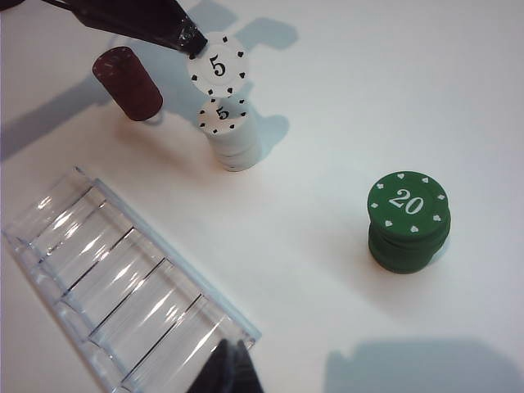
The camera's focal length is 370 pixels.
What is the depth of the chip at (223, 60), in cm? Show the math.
Physical size ≈ 3.9 cm
Edges: (200, 90), (238, 42)
Size in the image = √((238 - 200)² + (90 - 42)²) = 61 px
Depth = focal length × physical size / size in the image = 370 × 3.9 / 61 = 23.7 cm
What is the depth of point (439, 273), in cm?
22.6
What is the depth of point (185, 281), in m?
0.262
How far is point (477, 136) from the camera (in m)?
0.266
